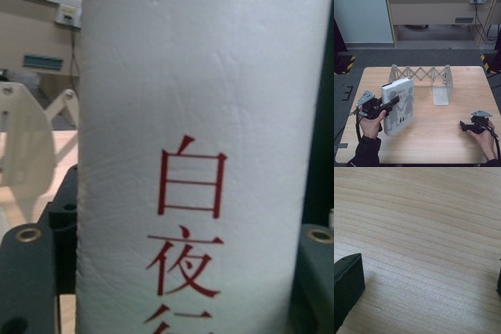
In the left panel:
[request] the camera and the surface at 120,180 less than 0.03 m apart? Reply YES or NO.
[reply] NO
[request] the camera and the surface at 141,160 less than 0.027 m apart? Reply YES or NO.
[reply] NO
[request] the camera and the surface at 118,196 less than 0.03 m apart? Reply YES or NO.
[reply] NO
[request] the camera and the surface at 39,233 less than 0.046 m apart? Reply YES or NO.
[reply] NO
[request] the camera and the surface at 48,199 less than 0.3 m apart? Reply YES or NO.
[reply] NO
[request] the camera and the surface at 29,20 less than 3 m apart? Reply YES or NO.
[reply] YES
